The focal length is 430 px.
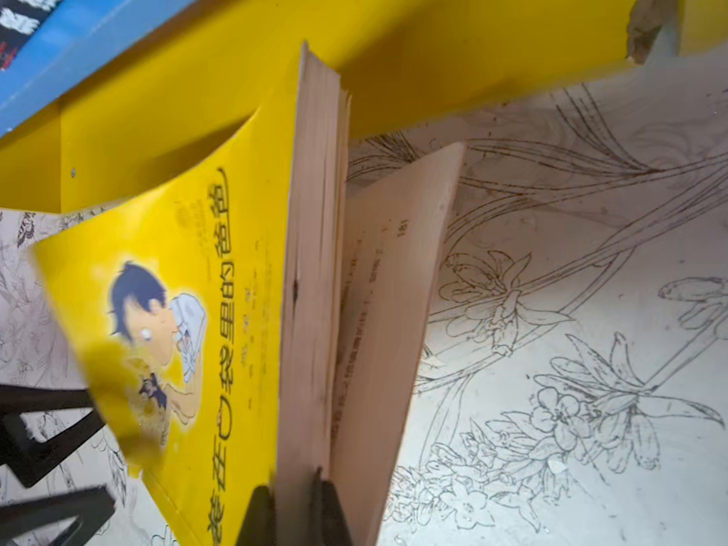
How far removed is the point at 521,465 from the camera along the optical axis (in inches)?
7.64

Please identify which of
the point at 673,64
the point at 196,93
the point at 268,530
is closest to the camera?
the point at 268,530

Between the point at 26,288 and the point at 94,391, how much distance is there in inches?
14.55

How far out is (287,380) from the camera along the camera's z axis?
0.292ft

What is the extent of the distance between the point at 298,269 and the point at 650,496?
0.517ft

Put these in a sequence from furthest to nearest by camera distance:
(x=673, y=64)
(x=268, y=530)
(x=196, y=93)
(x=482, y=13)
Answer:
1. (x=196, y=93)
2. (x=482, y=13)
3. (x=673, y=64)
4. (x=268, y=530)

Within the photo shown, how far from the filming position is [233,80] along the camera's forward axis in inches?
10.55

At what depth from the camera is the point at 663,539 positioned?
0.564 feet

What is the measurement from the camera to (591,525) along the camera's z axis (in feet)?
0.60

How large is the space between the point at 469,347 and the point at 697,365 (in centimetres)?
7.4

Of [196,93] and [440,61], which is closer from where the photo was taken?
[440,61]

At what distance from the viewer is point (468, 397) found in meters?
0.20

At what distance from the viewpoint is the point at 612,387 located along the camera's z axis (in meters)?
0.18

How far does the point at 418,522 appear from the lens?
0.711 feet

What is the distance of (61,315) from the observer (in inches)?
9.17

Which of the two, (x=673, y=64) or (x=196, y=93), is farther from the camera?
(x=196, y=93)

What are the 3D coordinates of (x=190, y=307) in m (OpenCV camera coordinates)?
(-0.078, 0.014, 0.180)

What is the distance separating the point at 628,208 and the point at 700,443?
78mm

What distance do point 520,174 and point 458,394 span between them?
94mm

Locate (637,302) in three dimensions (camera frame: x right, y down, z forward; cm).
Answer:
(9.5, 1.0, 17.5)

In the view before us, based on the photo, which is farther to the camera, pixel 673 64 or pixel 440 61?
pixel 440 61

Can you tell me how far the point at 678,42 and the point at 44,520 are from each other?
11.61 inches

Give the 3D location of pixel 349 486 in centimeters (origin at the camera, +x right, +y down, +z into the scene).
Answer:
(-0.4, 4.7, 10.3)
